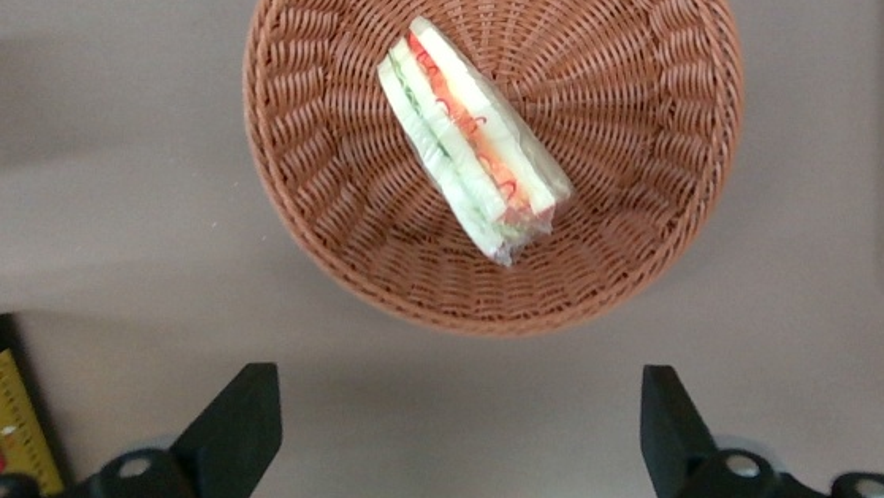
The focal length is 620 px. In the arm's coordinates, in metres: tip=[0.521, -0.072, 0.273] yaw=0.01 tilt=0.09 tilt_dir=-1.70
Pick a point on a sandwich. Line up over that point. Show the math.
Sandwich: at (472, 141)
Spot straight below the gripper: (488, 204)
Error right in the picture ≈ -0.009 m
Error up in the picture ≈ 0.026 m
Picture right, in the arm's axes = (cos(yaw), sin(yaw)) = (cos(0.01), sin(0.01)) = (1.000, 0.010)
Picture up, in the arm's axes = (-sin(yaw), cos(yaw)) = (-0.010, 1.000)
Move = error right · picture right + error up · picture up = -0.009 · (1.000, 0.010) + 0.026 · (-0.010, 1.000) = (-0.009, 0.026) m
Target = tip + move = (0.521, -0.072) + (-0.009, 0.026) = (0.512, -0.046) m
Distance to move = √((-0.009)² + 0.026²) = 0.028 m
Lined up before moving (within 0.02 m)? 0.028 ≥ 0.02, so no
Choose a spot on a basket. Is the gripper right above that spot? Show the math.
Basket: at (634, 26)
Spot straight below the gripper: (488, 204)
Error right in the picture ≈ 0.090 m
Error up in the picture ≈ 0.083 m
Picture right, in the arm's axes = (cos(yaw), sin(yaw)) = (cos(0.01), sin(0.01)) = (1.000, 0.010)
Picture up, in the arm's axes = (-sin(yaw), cos(yaw)) = (-0.010, 1.000)
Move = error right · picture right + error up · picture up = 0.090 · (1.000, 0.010) + 0.083 · (-0.010, 1.000) = (0.089, 0.084) m
Target = tip + move = (0.521, -0.072) + (0.089, 0.084) = (0.610, 0.012) m
Distance to move = √(0.089² + 0.084²) = 0.122 m
Lined up (within 0.02 m)? 0.122 ≥ 0.02, so no
